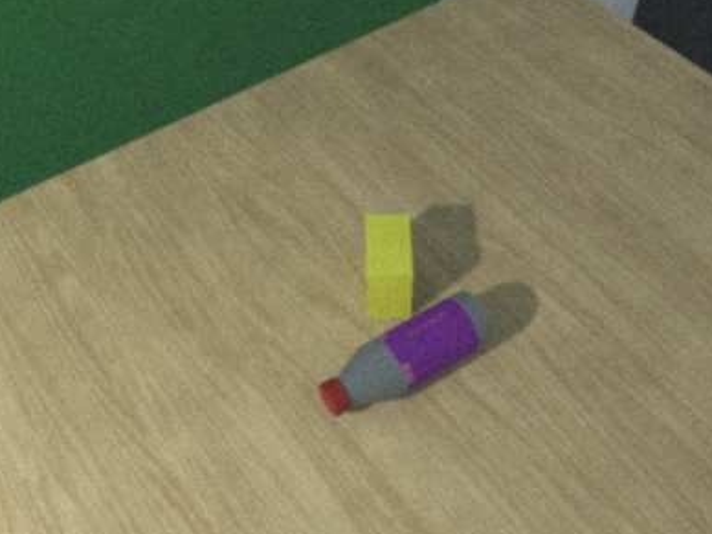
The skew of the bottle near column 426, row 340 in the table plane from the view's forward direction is 59 deg.
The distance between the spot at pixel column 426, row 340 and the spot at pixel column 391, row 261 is 3 inches.
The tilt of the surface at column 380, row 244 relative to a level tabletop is 0 deg.
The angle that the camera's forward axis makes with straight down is 39 deg.
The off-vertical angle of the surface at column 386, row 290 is 0 deg.
